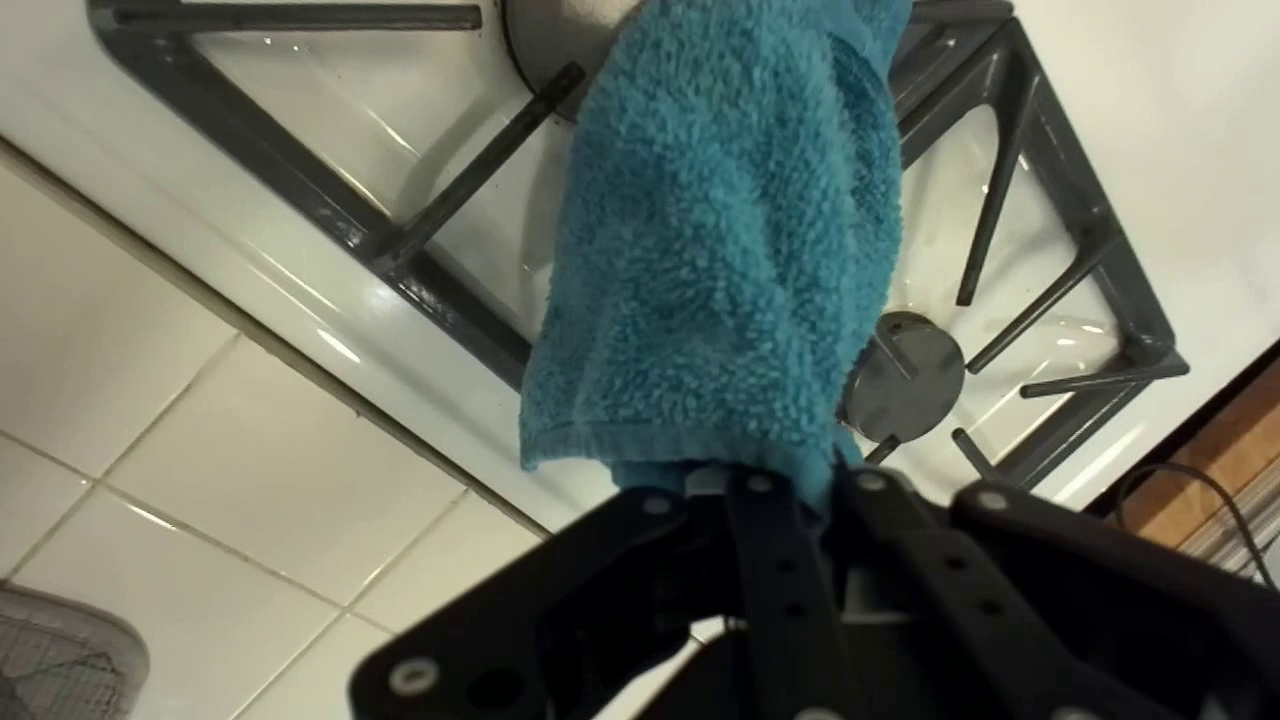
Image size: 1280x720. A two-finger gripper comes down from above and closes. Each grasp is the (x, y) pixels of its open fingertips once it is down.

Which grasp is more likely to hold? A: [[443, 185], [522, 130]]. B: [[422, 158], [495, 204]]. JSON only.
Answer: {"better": "B", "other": "too_narrow"}

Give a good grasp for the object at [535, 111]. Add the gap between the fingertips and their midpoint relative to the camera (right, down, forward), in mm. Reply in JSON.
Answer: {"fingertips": [[442, 136], [506, 195]], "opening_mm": 31, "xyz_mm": [-64, -75, 278]}

